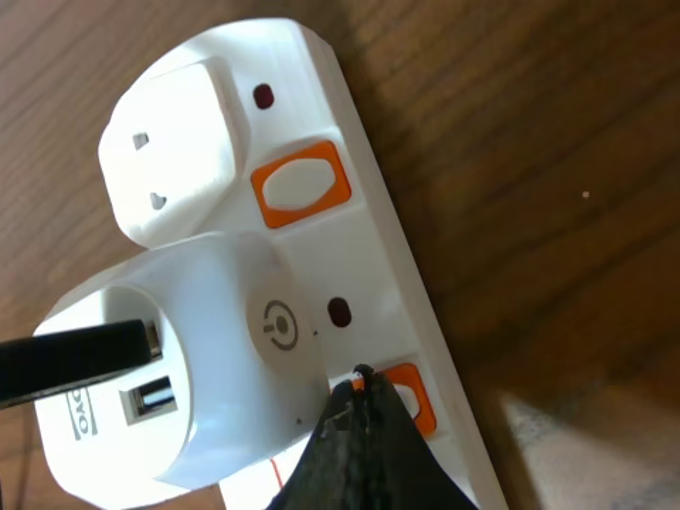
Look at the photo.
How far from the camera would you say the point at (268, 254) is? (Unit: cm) 9.0cm
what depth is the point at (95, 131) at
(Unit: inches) 7.2in
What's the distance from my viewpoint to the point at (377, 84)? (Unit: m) 0.122m
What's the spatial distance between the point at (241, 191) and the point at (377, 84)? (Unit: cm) 4.6cm
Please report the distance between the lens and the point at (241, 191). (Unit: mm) 111mm
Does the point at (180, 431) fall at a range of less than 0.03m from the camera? no
